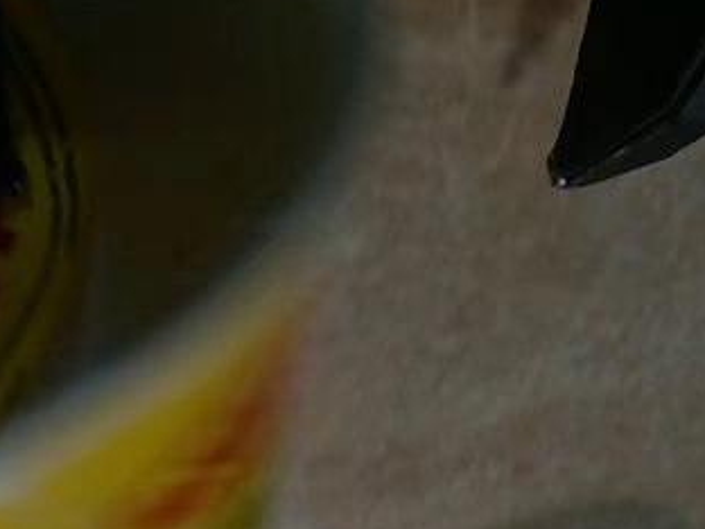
Please tell me the depth of the spot at pixel x=340, y=469 as seen from the camera. Answer: 21.3 cm
Compared with the spot at pixel x=561, y=518, is the spot at pixel x=364, y=480 farther from the camera? (Y/N) Answer: N
Estimate the distance from the camera to the spot at pixel x=480, y=295. Answer: 19.2 cm
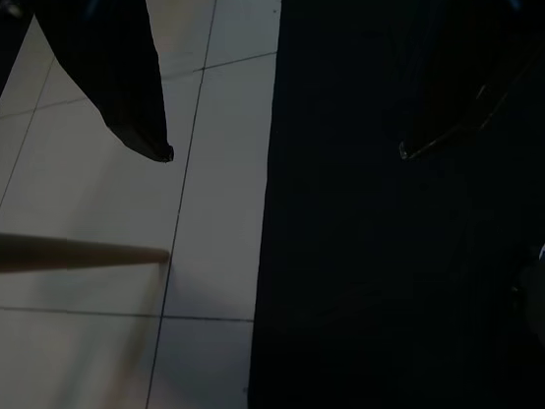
Please tell me the depth of the spot at pixel x=253, y=332 as seen from the camera. Answer: 54.9 cm
Compared with the spot at pixel x=126, y=352, is the spot at pixel x=150, y=149 farther from the camera? (Y/N) Answer: N
Estimate the distance from the camera to the spot at pixel x=120, y=356. Answer: 62.1 cm
